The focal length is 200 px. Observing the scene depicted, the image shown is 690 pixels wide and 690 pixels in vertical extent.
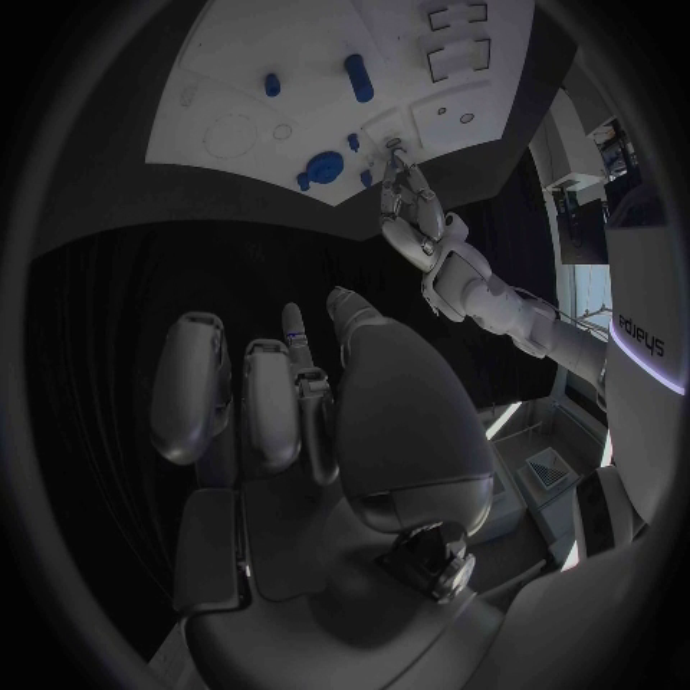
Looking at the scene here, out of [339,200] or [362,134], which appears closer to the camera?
[362,134]

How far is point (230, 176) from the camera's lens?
21.0 cm

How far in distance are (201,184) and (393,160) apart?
0.291m

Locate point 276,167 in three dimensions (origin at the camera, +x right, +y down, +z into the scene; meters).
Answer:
(-0.095, -0.211, 0.232)

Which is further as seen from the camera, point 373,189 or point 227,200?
point 373,189

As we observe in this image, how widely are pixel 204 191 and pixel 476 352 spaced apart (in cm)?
131.6

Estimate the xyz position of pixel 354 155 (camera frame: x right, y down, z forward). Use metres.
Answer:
(0.023, -0.246, 0.257)

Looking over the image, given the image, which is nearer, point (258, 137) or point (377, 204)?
point (258, 137)

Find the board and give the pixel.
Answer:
(286, 59)

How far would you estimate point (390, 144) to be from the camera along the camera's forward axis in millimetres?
230

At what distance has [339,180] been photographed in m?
0.319

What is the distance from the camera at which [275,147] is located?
0.193m

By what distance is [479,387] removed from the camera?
3.499 feet

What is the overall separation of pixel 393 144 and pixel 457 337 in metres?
0.989

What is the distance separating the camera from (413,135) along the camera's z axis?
220 millimetres

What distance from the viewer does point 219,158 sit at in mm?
169

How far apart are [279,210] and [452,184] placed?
0.453 meters

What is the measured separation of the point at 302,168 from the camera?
0.839 ft
